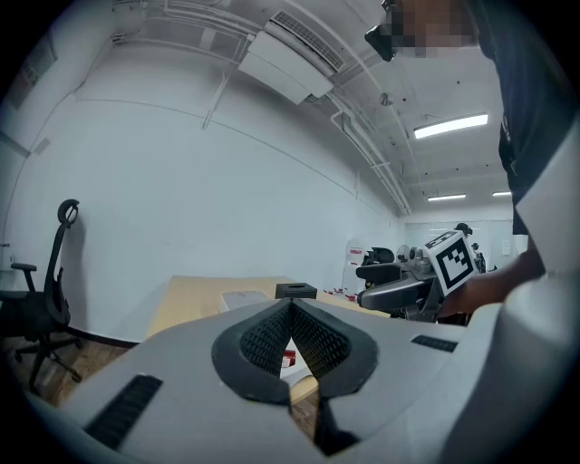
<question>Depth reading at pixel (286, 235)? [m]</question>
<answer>~1.45 meters</answer>
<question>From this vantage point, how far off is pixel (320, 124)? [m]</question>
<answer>~1.86 meters</answer>
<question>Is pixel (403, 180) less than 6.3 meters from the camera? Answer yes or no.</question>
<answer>yes</answer>
